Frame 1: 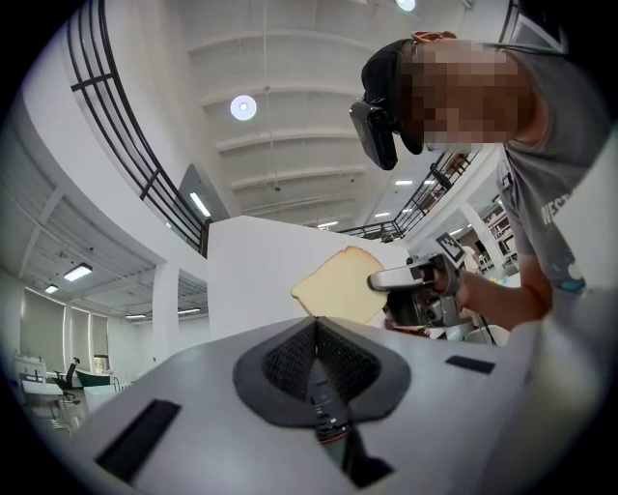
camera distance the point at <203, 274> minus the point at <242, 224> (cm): -69
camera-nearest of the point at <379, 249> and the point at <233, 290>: point at <233, 290>
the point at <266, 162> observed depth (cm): 465
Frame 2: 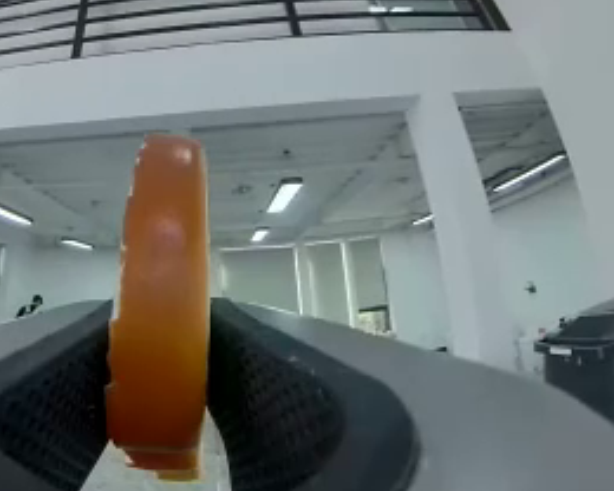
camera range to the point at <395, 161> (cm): 348
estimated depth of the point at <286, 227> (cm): 675
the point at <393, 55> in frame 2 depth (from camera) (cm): 204
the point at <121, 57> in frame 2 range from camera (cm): 166
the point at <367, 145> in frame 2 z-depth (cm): 343
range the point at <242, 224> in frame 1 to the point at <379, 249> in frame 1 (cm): 293
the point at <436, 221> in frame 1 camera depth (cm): 370
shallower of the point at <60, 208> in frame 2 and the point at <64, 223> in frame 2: point at <60, 208> in frame 2
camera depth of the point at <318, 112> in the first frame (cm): 363
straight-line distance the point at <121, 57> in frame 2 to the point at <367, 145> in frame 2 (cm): 240
